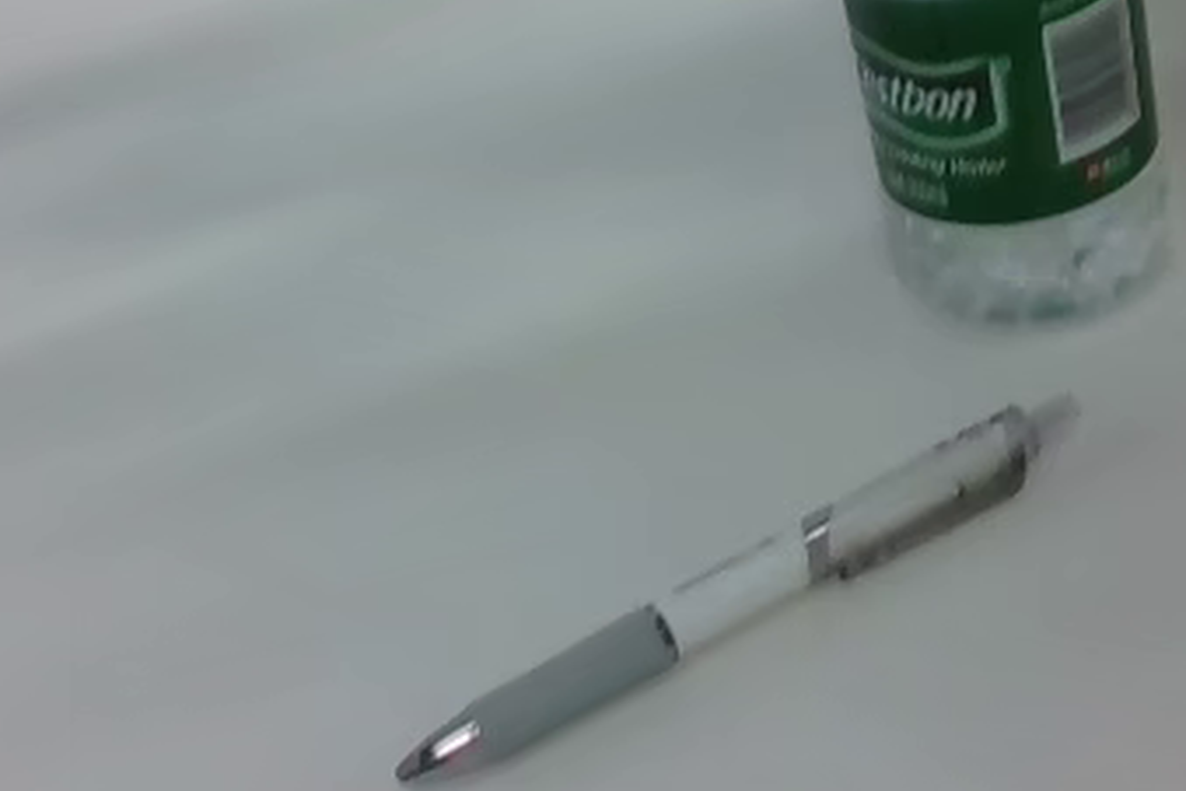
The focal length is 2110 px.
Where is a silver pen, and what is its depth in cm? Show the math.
Position in the image: (967, 474)
Edge pixels: (403, 780), (1071, 418)
Apparent span = √((1071 − 403)² + (780 − 418)²) = 760 px
True span ≈ 14.9 cm
Depth = focal length × true span ÷ apparent span = 2110 × 14.9 ÷ 760 = 41.4 cm
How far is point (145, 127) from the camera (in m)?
0.63
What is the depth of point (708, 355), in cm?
46.8
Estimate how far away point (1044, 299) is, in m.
0.44
